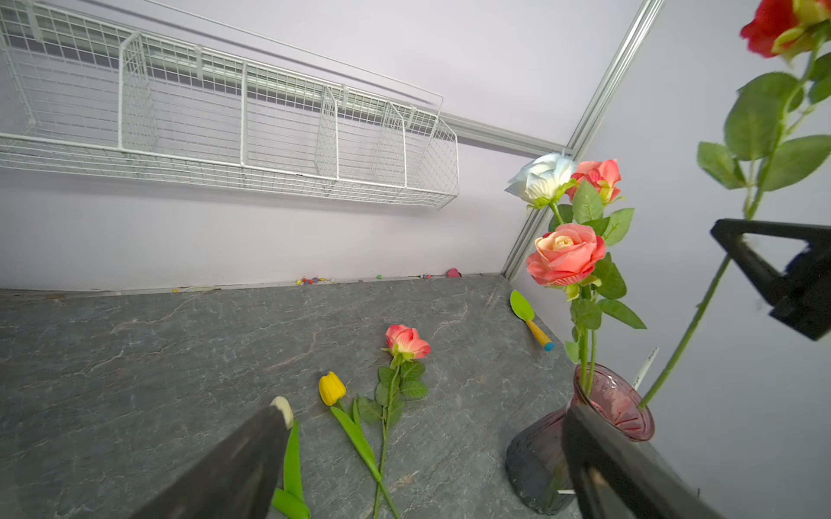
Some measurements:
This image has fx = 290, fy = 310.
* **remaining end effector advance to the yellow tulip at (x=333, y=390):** 255 millimetres
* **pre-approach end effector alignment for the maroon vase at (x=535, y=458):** right: 169 millimetres, down: 350 millimetres
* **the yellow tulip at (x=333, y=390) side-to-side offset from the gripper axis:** left: 134 millimetres
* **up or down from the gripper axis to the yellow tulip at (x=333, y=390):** down
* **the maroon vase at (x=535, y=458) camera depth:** 424 millimetres
